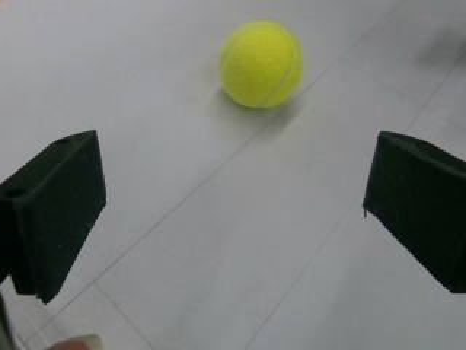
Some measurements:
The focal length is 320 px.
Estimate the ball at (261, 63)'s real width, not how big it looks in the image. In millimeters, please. around 63 mm
